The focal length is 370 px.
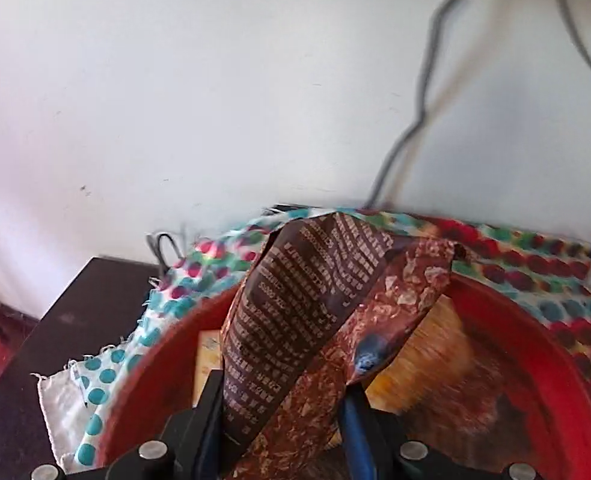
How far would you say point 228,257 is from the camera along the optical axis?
1.195 feet

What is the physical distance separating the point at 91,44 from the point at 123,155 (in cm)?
16.5

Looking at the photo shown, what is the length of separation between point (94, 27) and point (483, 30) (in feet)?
1.388

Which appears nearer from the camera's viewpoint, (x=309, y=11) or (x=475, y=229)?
(x=309, y=11)

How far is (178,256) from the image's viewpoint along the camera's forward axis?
528mm

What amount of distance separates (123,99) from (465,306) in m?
0.441

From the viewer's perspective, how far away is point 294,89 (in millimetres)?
352

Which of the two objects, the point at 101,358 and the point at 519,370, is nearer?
the point at 519,370

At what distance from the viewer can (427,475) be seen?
0.061 metres

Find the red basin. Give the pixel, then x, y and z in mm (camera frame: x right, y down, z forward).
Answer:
(583, 407), at (199, 106, 175)

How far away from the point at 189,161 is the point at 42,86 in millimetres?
274

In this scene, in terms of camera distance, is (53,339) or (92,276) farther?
(92,276)

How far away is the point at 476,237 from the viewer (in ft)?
1.163

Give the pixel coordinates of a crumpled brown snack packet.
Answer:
(319, 322)

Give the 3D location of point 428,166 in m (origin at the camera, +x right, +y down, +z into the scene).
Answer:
(0.136, -0.078, 0.360)

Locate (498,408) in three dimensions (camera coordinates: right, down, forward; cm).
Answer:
(14.8, 11.6, 21.6)

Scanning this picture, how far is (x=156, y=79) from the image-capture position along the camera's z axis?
1.249 ft

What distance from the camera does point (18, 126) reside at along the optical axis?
478 millimetres

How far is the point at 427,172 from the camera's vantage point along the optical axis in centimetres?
36.4
